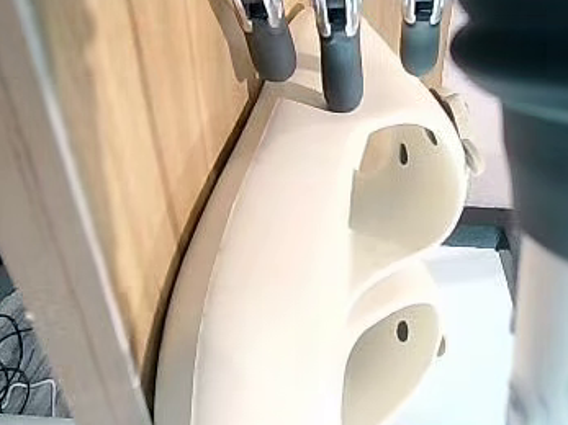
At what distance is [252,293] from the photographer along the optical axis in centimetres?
9.5

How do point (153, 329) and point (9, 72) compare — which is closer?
point (9, 72)

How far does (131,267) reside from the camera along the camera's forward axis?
3.14 inches

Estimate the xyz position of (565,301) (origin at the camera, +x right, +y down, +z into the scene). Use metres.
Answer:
(0.039, 0.012, 0.065)

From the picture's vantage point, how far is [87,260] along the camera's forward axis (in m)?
0.072

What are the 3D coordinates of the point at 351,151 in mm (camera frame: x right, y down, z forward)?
(17, -16, 121)

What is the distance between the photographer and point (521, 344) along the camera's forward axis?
3.09 inches

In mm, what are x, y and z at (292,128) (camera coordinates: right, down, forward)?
(2, -21, 121)

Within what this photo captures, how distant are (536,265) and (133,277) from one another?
0.200ft

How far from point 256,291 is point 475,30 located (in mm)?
60

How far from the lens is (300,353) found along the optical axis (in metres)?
0.101

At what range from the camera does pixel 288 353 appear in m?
0.098

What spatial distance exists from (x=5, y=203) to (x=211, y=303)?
37 mm

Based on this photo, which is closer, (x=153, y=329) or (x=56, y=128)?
(x=56, y=128)

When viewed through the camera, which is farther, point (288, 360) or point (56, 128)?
point (288, 360)

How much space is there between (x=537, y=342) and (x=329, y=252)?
0.048 meters

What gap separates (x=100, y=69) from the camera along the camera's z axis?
0.214ft

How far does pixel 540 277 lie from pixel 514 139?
0.022 m

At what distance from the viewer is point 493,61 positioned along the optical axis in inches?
2.19

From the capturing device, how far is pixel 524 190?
0.064 metres
